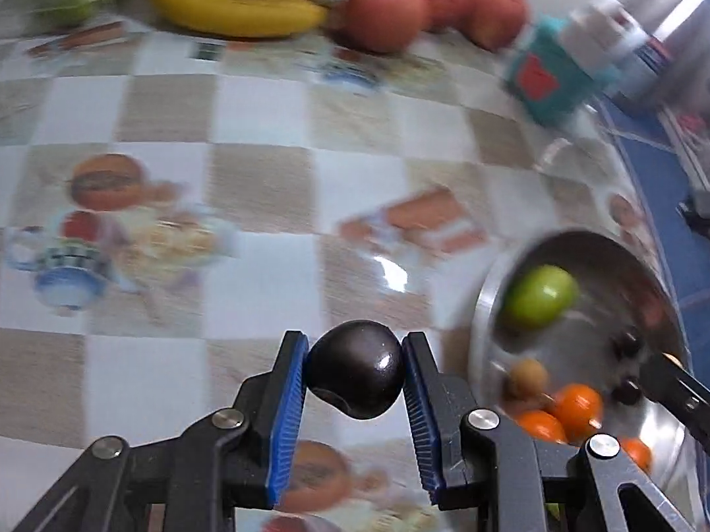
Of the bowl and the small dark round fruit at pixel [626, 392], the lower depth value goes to the small dark round fruit.
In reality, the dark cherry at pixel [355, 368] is 2.7 centimeters wide.
